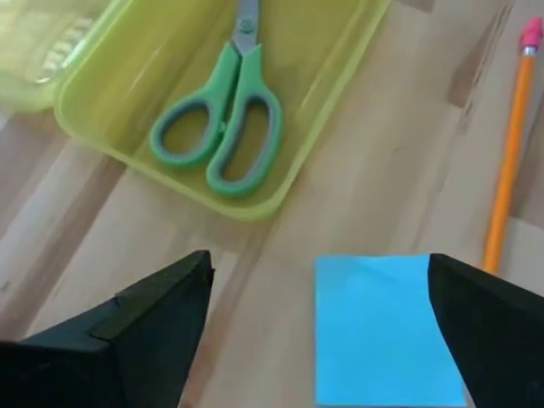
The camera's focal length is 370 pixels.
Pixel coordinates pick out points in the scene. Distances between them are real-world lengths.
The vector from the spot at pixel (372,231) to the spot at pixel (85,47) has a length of 197 millimetres.
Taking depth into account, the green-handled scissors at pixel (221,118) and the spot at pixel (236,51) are 49 millimetres apart.
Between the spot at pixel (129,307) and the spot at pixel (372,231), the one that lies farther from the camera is the spot at pixel (372,231).
